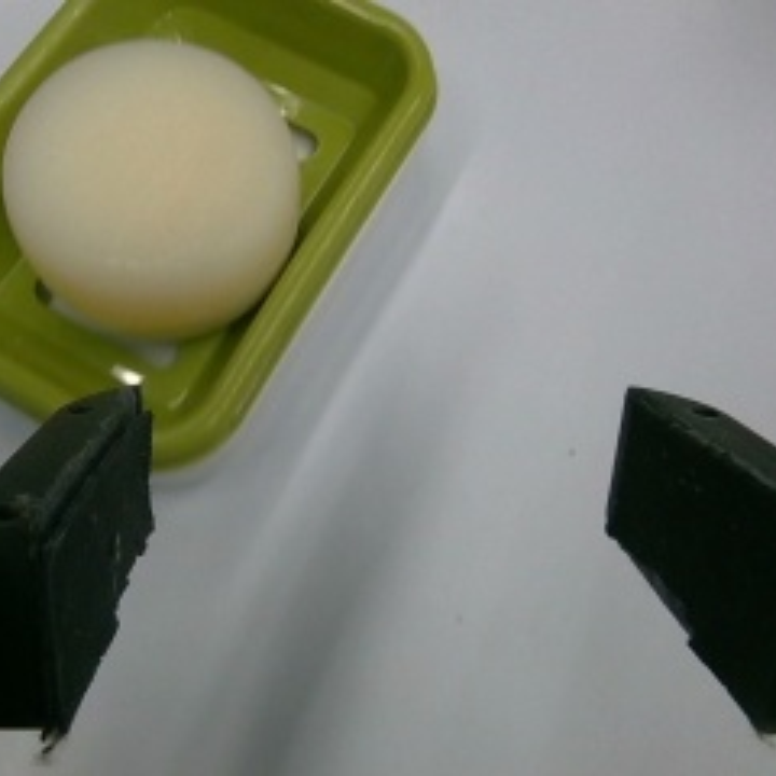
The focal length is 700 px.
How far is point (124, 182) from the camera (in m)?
0.149
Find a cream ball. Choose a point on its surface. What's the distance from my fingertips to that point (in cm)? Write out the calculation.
Where the fingertips would meet: pixel (380, 435), depth ≈ 11.4 cm
Cream ball: pixel (156, 182), depth ≈ 14.9 cm
Ahead = object depth − fingertip depth = 14.9 − 11.4 = 3.5 cm
Right of the fingertips ≈ -4.4 cm
Down from the fingertips ≈ -5.1 cm
Straight-line distance = √(ahead² + right² + down²) = √(3.5² + (-4.4)² + (-5.1)²) = 7.6 cm
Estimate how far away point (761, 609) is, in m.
0.071
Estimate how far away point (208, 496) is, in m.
0.179
